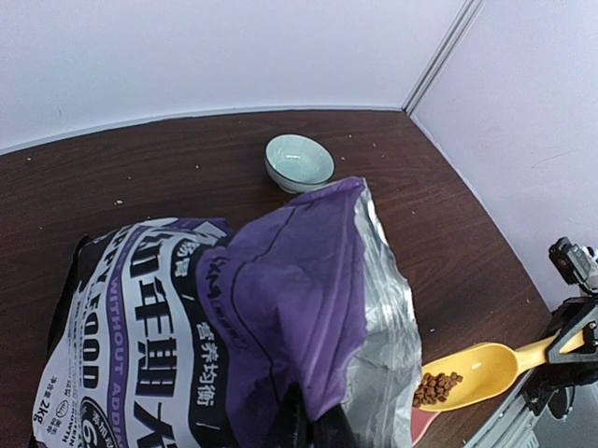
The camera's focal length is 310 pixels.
**Who is nearer to the camera, the point at column 201, row 197 or the point at column 254, row 78?**
point at column 201, row 197

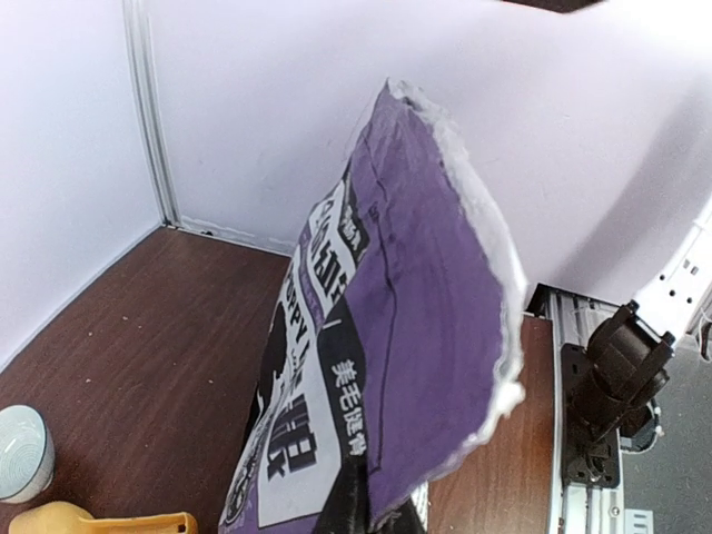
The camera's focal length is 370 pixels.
**Who is nearer to the camera, the point at column 191, row 276 or the point at column 250, row 350?**
point at column 250, row 350

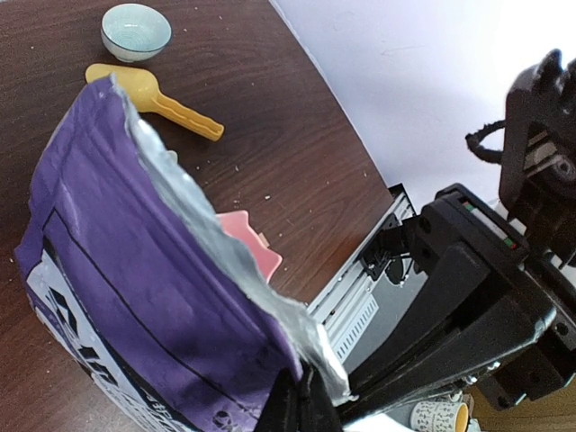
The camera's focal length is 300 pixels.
**Who is nearer to the camera, the point at column 474, row 103 or the point at column 126, row 80?**
point at column 126, row 80

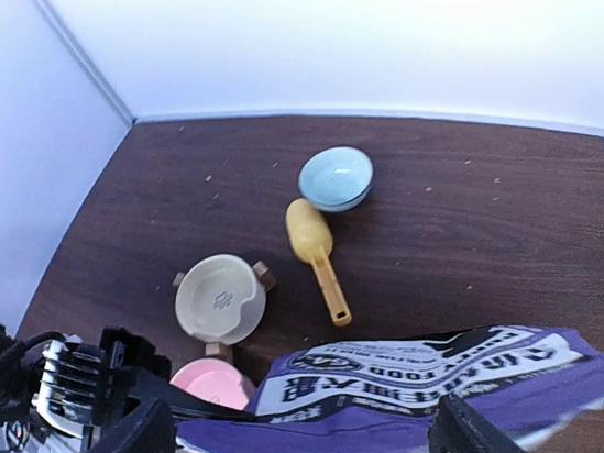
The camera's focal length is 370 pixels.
**Who is nearer to the camera, the point at column 518, row 307 or the point at column 394, row 277?**
point at column 518, row 307

